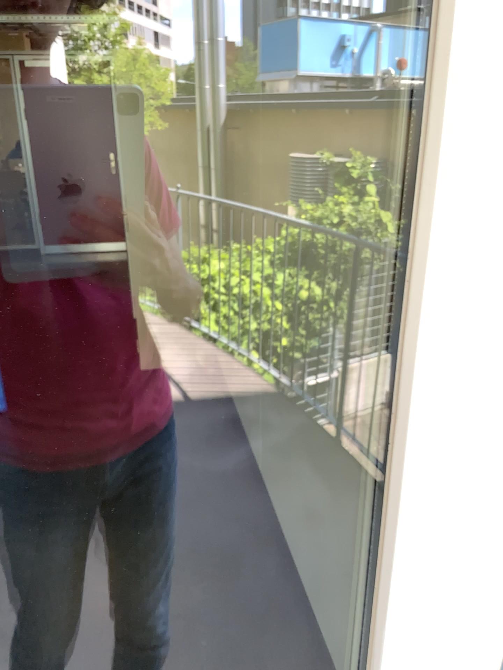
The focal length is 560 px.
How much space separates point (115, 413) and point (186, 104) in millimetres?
2579

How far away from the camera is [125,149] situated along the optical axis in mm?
639

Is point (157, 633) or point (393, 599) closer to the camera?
point (393, 599)

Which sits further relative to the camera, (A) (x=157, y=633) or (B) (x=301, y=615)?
(B) (x=301, y=615)

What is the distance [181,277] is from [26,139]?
0.35m

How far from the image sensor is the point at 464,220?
1.17 feet

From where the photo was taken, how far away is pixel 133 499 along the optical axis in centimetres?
114

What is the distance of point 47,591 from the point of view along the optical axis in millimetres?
1144

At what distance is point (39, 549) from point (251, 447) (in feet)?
4.53

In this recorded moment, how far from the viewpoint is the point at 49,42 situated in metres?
0.78

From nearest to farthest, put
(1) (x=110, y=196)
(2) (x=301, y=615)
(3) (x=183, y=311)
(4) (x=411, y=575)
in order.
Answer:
1. (4) (x=411, y=575)
2. (1) (x=110, y=196)
3. (3) (x=183, y=311)
4. (2) (x=301, y=615)

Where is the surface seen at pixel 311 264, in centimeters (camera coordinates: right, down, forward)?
(17, -18, 156)

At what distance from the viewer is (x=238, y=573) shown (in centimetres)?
201

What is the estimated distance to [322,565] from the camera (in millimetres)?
1570

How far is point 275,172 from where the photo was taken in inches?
69.4

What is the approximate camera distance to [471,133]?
1.11 ft

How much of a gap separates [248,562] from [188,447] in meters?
0.83

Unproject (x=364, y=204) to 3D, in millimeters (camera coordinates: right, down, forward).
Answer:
(218, -236, 1076)

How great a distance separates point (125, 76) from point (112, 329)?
2.24ft

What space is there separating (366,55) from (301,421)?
3.56ft

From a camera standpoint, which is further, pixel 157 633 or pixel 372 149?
pixel 157 633

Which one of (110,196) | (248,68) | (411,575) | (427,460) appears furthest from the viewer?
(248,68)

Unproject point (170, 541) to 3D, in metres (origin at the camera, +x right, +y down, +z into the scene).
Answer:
(-0.29, 0.78, 2.06)
